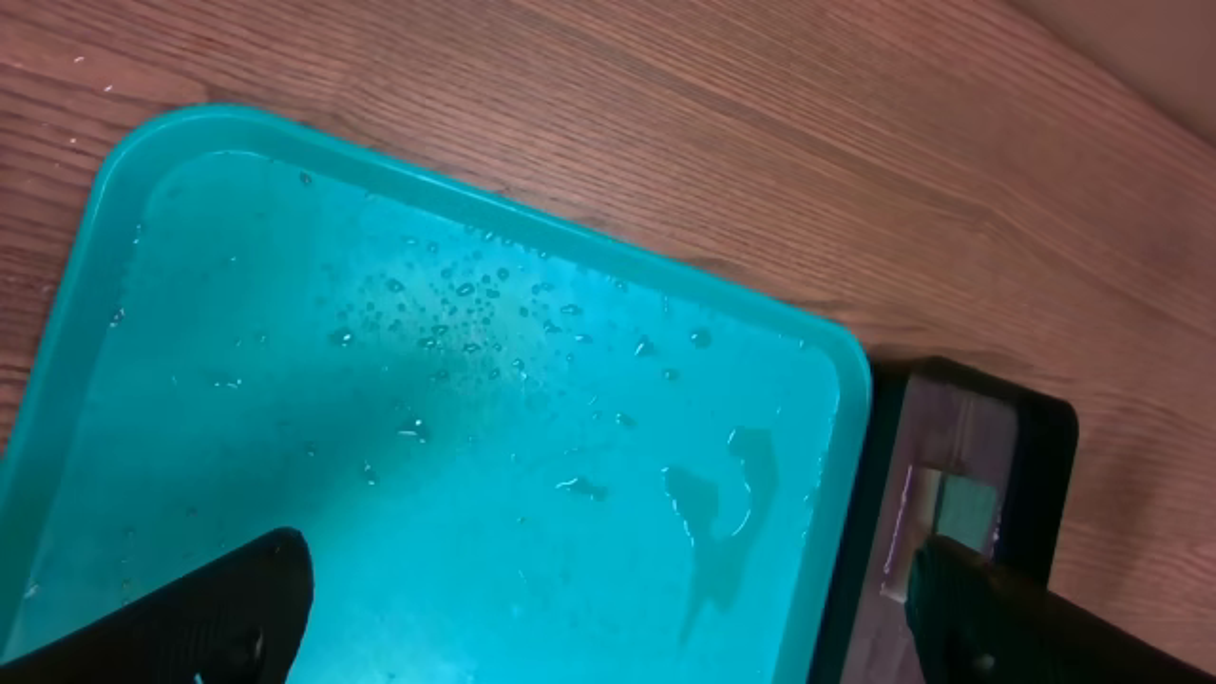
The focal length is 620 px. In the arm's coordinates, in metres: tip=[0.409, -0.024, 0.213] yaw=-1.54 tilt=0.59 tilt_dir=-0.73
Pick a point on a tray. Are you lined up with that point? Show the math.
Tray: pixel (365, 360)
Where the gripper would land: (415, 397)
Gap right in the image ≈ -0.022 m
Gap up in the image ≈ 0.018 m
Image right, in the arm's axes = (cos(yaw), sin(yaw)) = (cos(-1.54), sin(-1.54)) = (0.031, -1.000)
Image up, in the arm's axes = (-sin(yaw), cos(yaw)) = (1.000, 0.031)
Move = gap right · image right + gap up · image up = -0.022 · (0.031, -1.000) + 0.018 · (1.000, 0.031) = (0.017, 0.023) m
New position = tip + move = (0.409, -0.024) + (0.017, 0.023) = (0.426, -0.001) m
Length of the move = √(0.017² + 0.023²) = 0.029 m
Lined up (within 0.02 m)? 0.029 ≥ 0.02, so no
